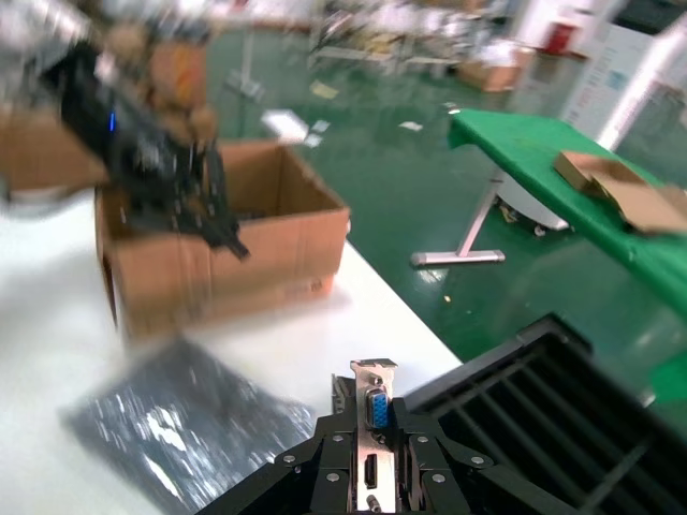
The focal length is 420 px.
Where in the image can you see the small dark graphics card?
[376, 413]

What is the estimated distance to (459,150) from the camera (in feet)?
10.577

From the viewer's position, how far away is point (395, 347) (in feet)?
2.129

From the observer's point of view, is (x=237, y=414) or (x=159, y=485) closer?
(x=159, y=485)

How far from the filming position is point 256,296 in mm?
625

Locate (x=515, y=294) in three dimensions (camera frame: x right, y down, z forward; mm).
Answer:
(793, 161, 1958)

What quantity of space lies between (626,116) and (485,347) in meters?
1.449

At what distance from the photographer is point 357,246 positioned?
204.4 cm

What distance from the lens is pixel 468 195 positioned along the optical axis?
8.725ft

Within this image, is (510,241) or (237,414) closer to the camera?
(237,414)

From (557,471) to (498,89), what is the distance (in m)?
5.082

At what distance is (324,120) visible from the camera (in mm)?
3239

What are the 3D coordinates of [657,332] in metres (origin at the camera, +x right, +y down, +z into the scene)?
(1.466, 0.339, 1.957)

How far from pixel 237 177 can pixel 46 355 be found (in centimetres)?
39.7

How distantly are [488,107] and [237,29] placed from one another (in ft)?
9.648

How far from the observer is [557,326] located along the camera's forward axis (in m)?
0.515

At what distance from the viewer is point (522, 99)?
4.712 metres

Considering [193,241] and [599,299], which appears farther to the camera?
[599,299]
